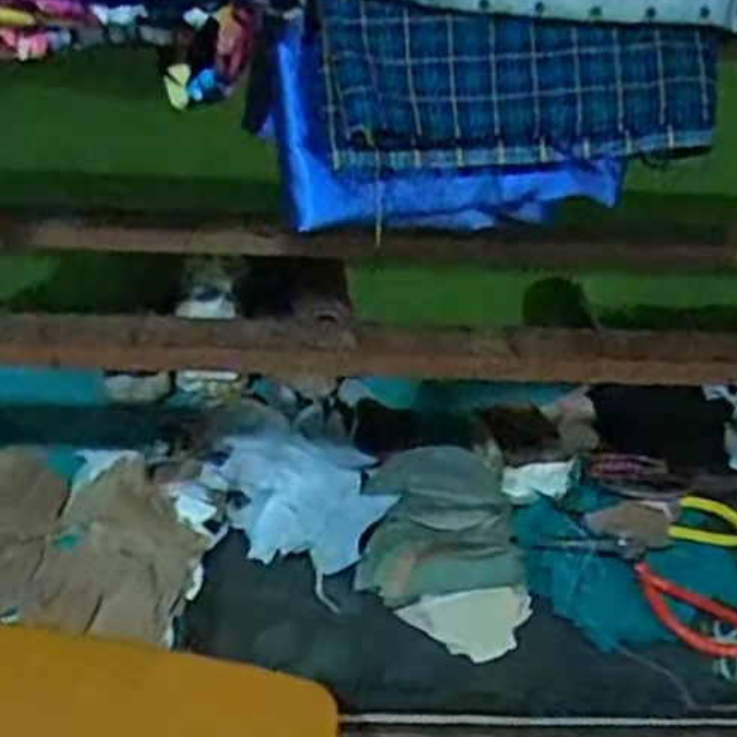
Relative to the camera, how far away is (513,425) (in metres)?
1.052

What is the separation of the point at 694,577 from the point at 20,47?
653 mm

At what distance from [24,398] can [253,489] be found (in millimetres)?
294

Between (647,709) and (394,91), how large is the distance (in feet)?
1.712

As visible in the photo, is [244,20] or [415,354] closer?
[244,20]

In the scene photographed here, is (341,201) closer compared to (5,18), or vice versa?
(5,18)

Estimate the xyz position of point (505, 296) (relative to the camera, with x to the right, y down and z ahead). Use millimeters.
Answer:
(140, -74, 1066)

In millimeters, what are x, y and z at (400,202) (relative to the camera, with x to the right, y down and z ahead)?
(17, -89, 571)

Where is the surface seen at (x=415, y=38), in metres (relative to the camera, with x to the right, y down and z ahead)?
(0.024, -0.170, 0.550)

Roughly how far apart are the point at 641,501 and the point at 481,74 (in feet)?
1.577

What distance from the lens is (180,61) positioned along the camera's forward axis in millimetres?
550

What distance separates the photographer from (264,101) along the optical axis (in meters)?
0.567

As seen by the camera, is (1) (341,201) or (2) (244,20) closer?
(2) (244,20)

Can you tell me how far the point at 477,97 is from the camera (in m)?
0.559

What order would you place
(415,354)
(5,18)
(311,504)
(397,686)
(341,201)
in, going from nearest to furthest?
1. (5,18)
2. (341,201)
3. (415,354)
4. (397,686)
5. (311,504)

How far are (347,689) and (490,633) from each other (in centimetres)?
12.4

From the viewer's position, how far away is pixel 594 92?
0.560 meters

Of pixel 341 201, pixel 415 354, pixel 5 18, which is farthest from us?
pixel 415 354

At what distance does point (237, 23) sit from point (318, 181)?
0.309ft

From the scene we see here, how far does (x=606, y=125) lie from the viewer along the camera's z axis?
56.2 centimetres

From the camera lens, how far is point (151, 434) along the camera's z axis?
101.8 centimetres

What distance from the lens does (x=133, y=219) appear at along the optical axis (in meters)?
0.985

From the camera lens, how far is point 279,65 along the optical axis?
0.548 metres
